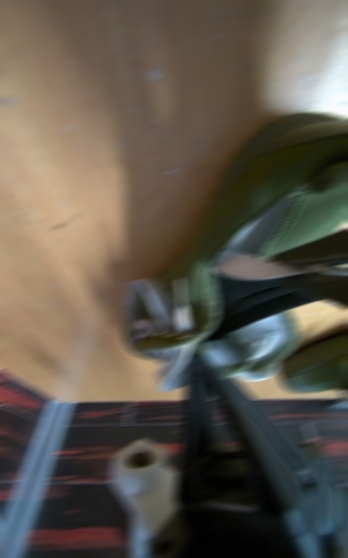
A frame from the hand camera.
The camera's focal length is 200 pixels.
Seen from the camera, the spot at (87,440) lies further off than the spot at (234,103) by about 42.5 cm.
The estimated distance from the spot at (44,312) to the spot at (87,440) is 50.2 cm.
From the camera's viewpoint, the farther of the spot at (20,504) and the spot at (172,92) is the spot at (20,504).
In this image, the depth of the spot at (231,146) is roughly 12.0 cm.
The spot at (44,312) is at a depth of 24.2 cm.
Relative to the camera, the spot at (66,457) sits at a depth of 51.1 cm.
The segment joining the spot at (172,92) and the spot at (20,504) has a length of 78.0 cm.
